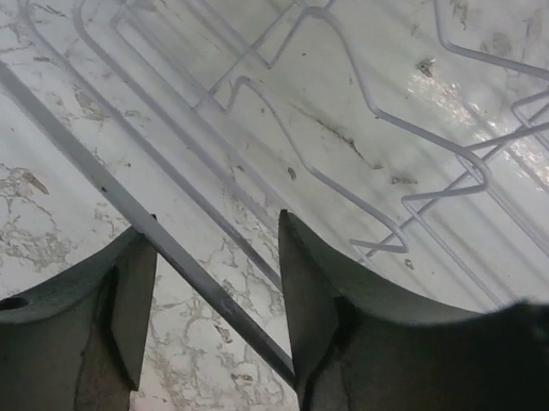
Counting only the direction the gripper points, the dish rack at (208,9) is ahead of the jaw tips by 0.13 meters.
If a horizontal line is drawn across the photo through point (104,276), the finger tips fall above it.
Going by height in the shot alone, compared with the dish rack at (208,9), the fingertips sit lower.
